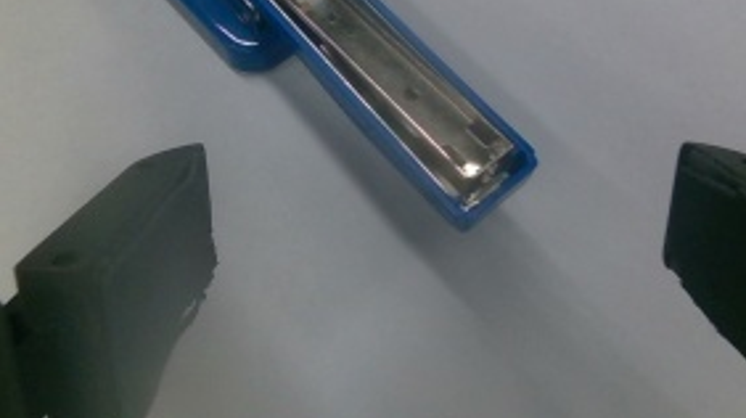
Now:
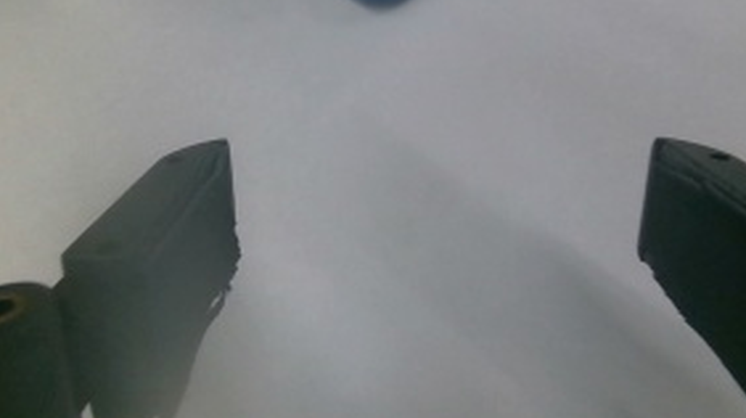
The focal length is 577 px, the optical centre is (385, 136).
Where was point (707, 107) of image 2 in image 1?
[528, 228]
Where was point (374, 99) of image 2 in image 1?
[227, 174]
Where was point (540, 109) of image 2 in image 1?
[380, 209]
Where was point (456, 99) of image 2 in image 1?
[304, 186]
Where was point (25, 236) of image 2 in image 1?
out of view
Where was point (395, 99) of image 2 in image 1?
[247, 177]
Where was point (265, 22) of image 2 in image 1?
[135, 70]
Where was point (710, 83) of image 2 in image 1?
[536, 203]
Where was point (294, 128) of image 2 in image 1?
hidden
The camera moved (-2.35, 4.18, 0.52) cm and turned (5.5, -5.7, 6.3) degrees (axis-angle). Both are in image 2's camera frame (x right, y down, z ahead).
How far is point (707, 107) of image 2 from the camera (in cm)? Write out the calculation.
Same point in image 1: (528, 228)
Lens distortion: small
Without the rotation = (528, 228) rotated by (-5.5, 5.7, -6.3) degrees = (607, 269)
Parallax in y = 269 - 107 = 162 px
Pixels from centre = 269 - 136 = 133 px
Depth = (focal length × move down - pixels from centre × move ahead) / parallax = (577 × 4.18 - 133 × 0.52) / 162 = (2411.86 - 69.16) / 162 = 2342.7 / 162 = 14.5 cm
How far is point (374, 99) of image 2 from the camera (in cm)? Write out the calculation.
Same point in image 1: (227, 174)
Lens distortion: small
Without the rotation = (227, 174) rotated by (-5.5, 5.7, -6.3) degrees = (294, 243)
Parallax in y = 243 - 99 = 144 px
Pixels from centre = 243 - 136 = 107 px
Depth = (focal length × move down - pixels from centre × move ahead) / parallax = (577 × 4.18 - 107 × 0.52) / 144 = (2411.86 - 55.64) / 144 = 2356.22 / 144 = 16.4 cm
